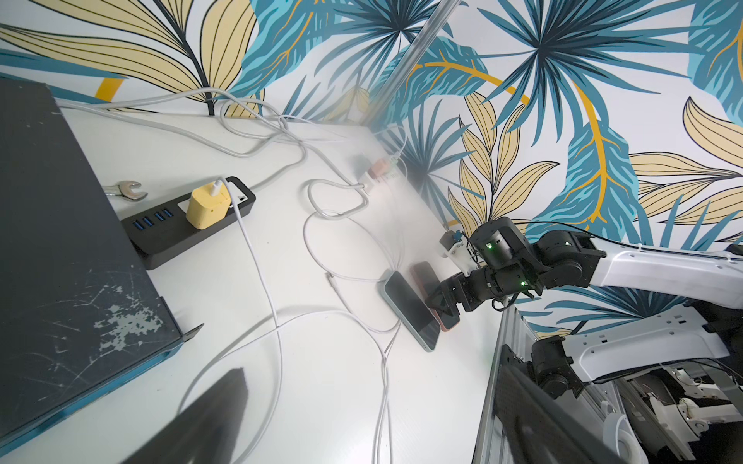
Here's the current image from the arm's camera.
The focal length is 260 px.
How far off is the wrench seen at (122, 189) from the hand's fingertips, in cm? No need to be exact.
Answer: The gap is 38 centimeters.
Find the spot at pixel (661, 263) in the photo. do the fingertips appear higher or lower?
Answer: The fingertips are lower in the photo.
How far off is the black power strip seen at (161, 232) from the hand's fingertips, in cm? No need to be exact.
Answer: The gap is 30 centimeters.
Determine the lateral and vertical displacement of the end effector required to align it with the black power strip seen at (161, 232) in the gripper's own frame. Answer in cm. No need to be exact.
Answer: The gripper should go 23 centimeters left and 4 centimeters down.
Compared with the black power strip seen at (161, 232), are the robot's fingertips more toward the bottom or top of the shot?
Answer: The robot's fingertips are closer to the bottom edge than the black power strip seen at (161, 232).
